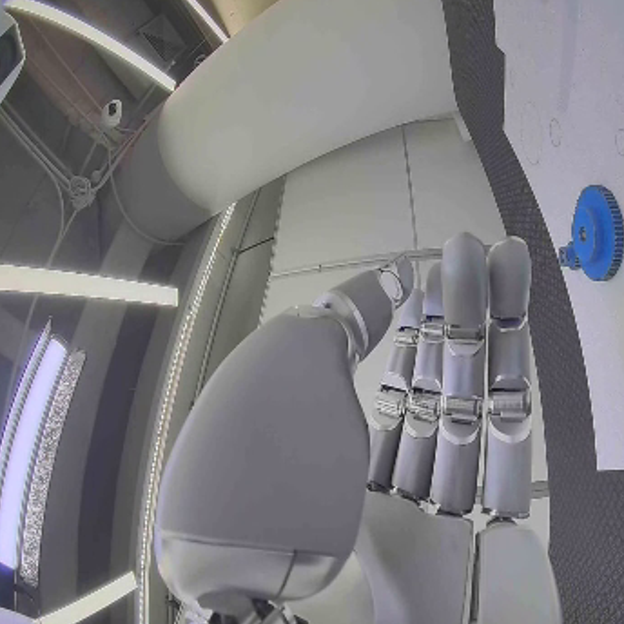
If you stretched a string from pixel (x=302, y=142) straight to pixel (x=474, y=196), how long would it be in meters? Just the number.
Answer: 0.84
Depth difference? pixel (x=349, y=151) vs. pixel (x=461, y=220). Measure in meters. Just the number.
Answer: 0.52
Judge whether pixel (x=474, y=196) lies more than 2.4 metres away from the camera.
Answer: No
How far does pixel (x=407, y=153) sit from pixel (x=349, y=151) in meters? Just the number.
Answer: 0.40
